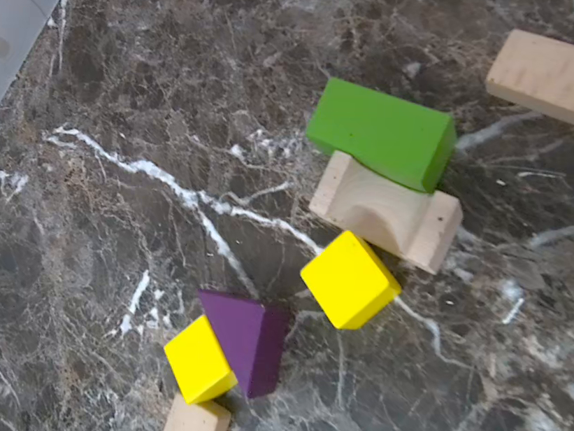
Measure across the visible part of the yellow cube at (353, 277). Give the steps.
True span ≈ 3.2 cm
Edge pixels: (320, 305), (377, 258)
Span in pixels = √((377 - 320)² + (305 - 258)²) = 74 px
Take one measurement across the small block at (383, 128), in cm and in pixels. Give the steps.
True span ≈ 3.1 cm
Edge pixels: (368, 167), (397, 98)
Span in pixels = √((397 - 368)² + (167 - 98)²) = 75 px
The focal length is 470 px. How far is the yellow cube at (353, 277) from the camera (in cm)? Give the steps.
Distance from the camera = focal length · true span / span in pixels = 470 · 3.2 / 74 = 20.3 cm
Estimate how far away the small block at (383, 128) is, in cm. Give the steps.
Distance from the camera = focal length · true span / span in pixels = 470 · 3.1 / 75 = 19.4 cm
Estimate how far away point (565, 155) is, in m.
0.203
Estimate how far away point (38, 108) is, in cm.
37.2
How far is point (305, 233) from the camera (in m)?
0.251
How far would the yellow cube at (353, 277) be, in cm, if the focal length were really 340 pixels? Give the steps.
Distance from the camera = focal length · true span / span in pixels = 340 · 3.2 / 74 = 14.7 cm
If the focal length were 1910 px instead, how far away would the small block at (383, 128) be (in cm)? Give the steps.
Distance from the camera = focal length · true span / span in pixels = 1910 · 3.1 / 75 = 78.9 cm
